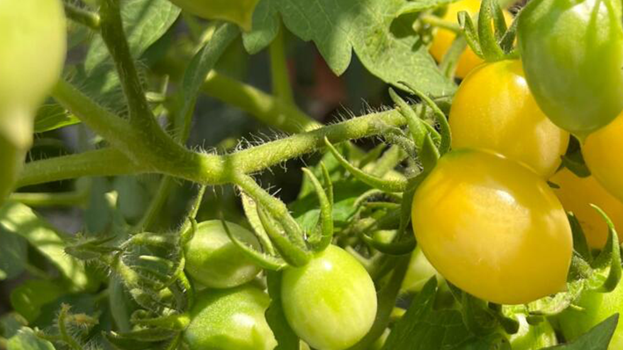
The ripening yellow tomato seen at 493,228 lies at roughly 11 inches from the camera.
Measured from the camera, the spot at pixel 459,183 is 11 inches away.
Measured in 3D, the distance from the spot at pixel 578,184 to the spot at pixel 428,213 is 2 inches.
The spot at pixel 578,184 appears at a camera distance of 12 inches.
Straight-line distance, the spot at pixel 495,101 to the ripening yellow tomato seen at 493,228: 1 inch.
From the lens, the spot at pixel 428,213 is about 11 inches away.
